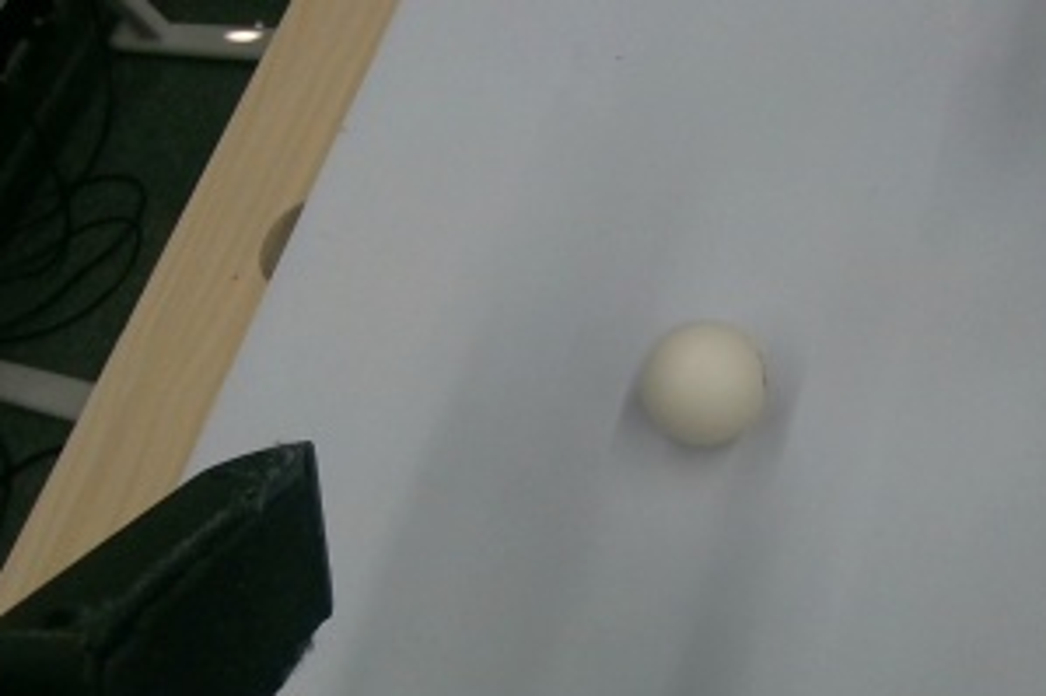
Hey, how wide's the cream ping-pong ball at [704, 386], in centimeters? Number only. 3.8
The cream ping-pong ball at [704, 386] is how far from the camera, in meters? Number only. 0.230
